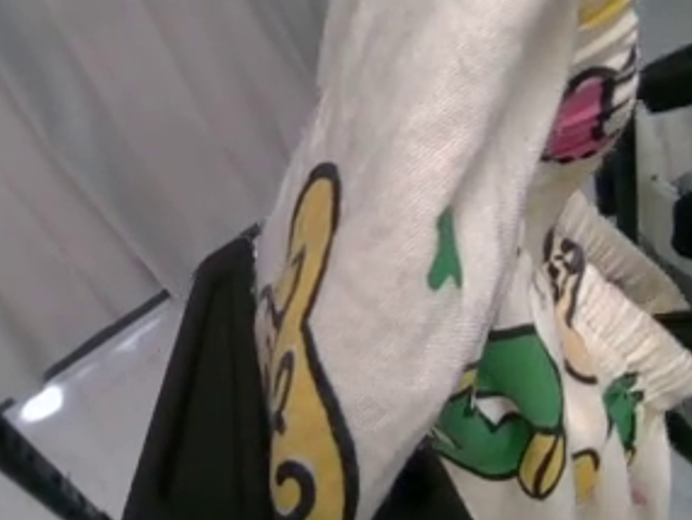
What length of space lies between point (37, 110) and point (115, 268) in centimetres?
40.0

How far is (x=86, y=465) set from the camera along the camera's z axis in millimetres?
1496

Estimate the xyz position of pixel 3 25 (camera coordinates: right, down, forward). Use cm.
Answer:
(-58.2, -40.3, 127.6)

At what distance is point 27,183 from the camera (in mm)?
1439

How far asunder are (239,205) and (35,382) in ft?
1.948

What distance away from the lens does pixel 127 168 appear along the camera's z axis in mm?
1541

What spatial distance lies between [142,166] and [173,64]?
212 millimetres

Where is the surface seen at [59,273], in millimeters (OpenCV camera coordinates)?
(-595, 27, 1569)

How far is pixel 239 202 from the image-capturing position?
5.734 feet

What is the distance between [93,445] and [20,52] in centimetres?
77.5

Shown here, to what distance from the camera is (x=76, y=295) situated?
161.5cm

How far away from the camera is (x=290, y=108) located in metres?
1.688

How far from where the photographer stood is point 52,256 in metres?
1.543

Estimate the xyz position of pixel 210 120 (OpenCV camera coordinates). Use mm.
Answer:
(-284, -289, 1622)

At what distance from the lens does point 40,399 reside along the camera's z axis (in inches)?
63.97

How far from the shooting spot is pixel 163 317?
66.85 inches

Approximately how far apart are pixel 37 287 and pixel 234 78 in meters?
0.592
